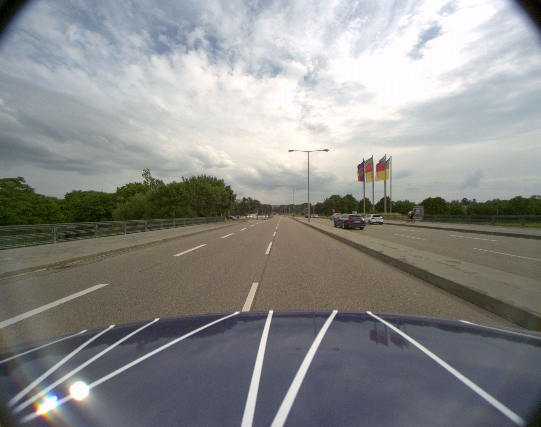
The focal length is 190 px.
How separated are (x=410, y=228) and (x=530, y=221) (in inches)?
313

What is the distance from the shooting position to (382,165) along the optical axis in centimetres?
5935

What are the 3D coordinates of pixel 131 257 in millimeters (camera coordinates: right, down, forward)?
(-6147, 1830, 8326)

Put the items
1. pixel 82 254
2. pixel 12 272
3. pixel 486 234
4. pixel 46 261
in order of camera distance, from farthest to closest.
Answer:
pixel 486 234
pixel 82 254
pixel 46 261
pixel 12 272

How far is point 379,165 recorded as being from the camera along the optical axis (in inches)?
2352

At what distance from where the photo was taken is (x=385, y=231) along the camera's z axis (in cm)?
1758

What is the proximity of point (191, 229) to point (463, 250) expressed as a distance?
69.8 feet

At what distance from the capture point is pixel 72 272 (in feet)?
20.4

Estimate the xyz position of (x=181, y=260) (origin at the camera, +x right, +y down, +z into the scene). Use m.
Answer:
(-3.48, 1.73, 7.36)

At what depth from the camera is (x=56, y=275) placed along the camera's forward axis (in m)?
5.89

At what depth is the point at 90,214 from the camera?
176 feet

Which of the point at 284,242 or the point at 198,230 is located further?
the point at 198,230

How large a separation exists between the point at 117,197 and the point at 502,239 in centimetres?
7875

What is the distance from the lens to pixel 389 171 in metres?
61.4

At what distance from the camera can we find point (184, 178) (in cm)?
3261

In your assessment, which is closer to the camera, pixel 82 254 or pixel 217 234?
pixel 82 254

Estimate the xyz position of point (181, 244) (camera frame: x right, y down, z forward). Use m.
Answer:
(-5.47, 1.75, 11.49)

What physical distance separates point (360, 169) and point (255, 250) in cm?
6500

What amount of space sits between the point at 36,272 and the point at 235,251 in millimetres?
6321

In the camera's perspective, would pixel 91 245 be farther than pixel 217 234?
No

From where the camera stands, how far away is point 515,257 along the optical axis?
7097 mm

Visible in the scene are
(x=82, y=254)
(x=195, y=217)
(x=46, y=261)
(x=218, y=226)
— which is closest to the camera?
(x=46, y=261)

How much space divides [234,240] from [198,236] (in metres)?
4.61
